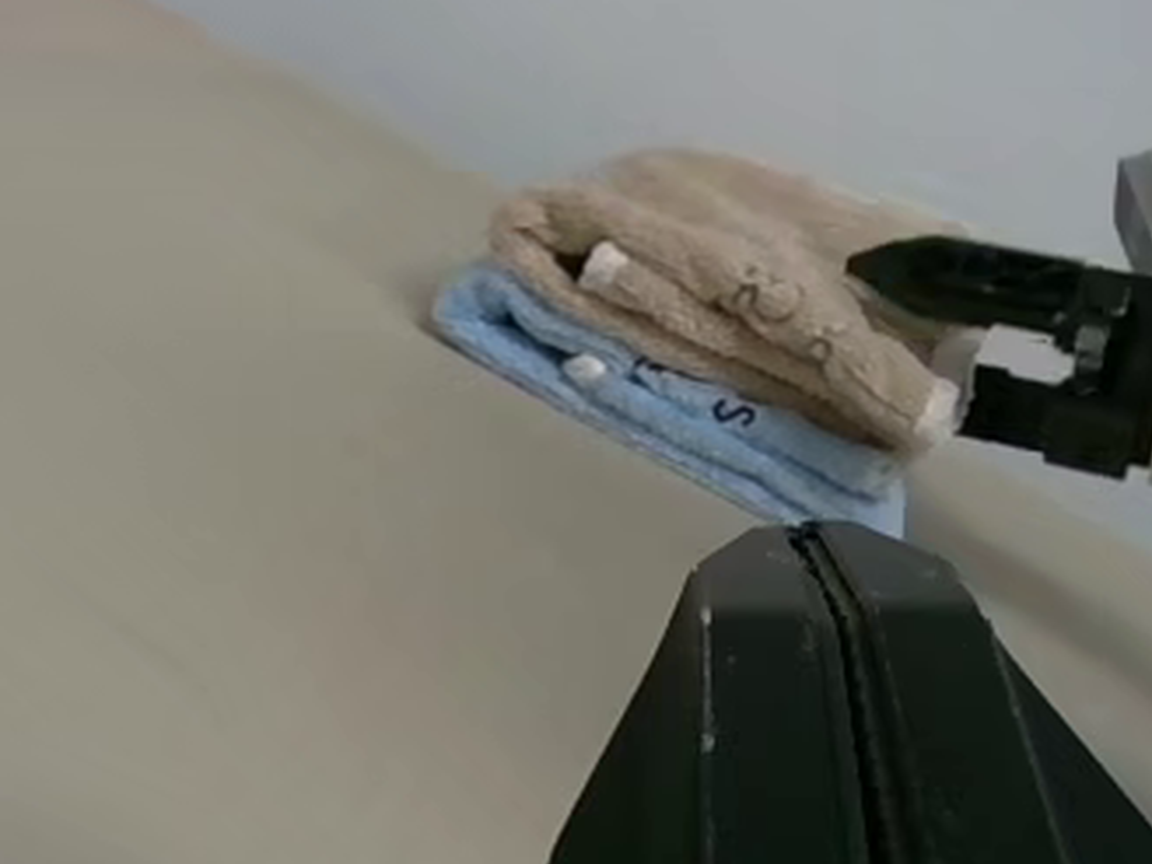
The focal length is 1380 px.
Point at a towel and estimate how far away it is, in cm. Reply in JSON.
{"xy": [705, 260], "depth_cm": 41.6}
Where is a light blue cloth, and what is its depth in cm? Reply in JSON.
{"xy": [789, 470], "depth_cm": 42.2}
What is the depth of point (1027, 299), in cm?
41.5
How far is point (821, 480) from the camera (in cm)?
42.2
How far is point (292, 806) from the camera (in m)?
0.20
